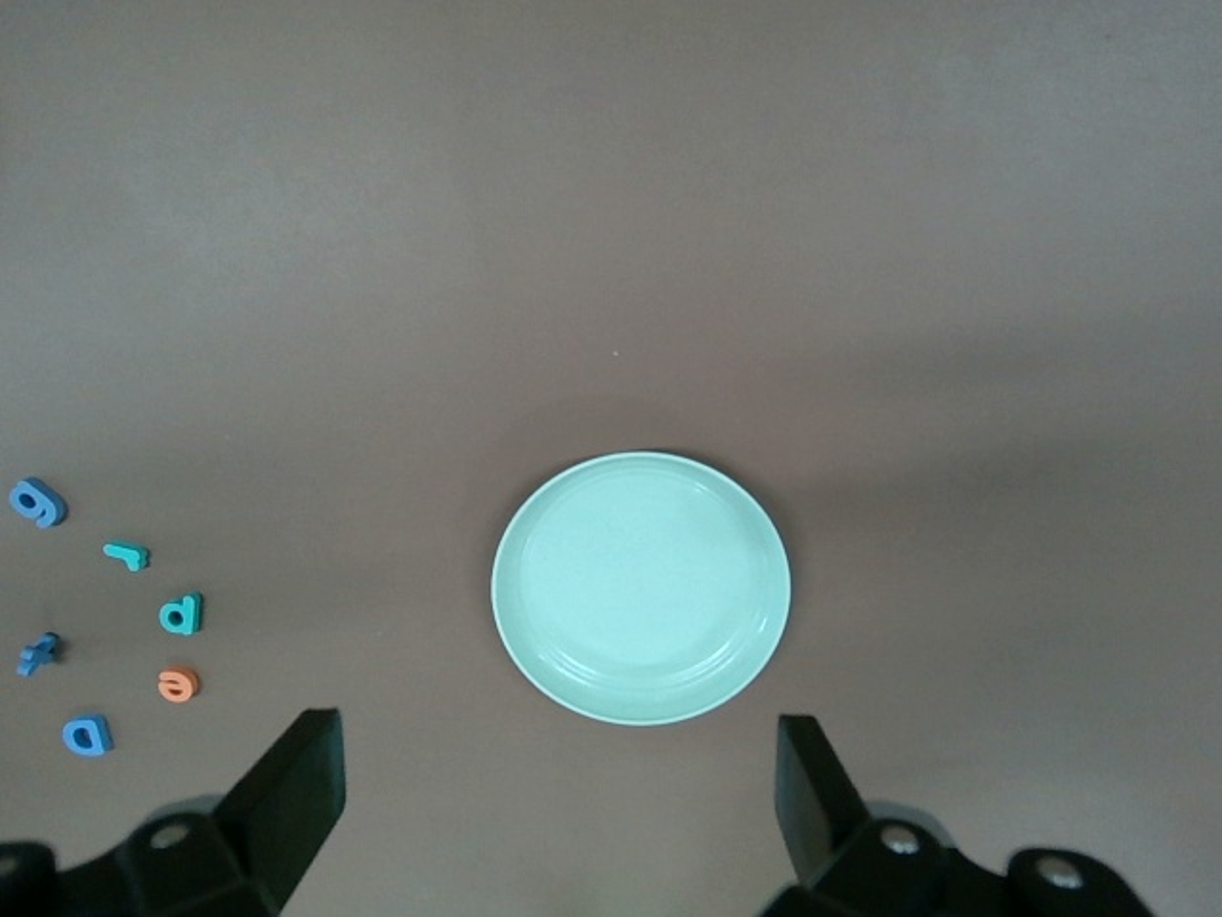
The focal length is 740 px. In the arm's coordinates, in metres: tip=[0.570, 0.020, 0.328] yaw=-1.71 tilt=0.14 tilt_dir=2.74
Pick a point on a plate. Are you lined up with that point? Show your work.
Plate: at (642, 568)
Spot straight below the gripper: (611, 428)
Gap right in the picture ~ 0.020 m
Gap up in the picture ~ -0.097 m
Picture right, in the arm's axes = (cos(yaw), sin(yaw)) = (cos(-1.71), sin(-1.71)) = (-0.139, -0.990)
Picture up, in the arm's axes = (-sin(yaw), cos(yaw)) = (0.990, -0.139)
Move = gap right * picture right + gap up * picture up = 0.020 * (-0.139, -0.990) + (-0.097) * (0.990, -0.139) = (-0.099, -0.006) m
New position = tip + move = (0.570, 0.020) + (-0.099, -0.006) = (0.471, 0.014) m
Distance to move = sqrt((-0.099)**2 + (-0.006)**2) = 0.099 m
Lined up (within 0.02 m)? 0.099 >= 0.02, so no
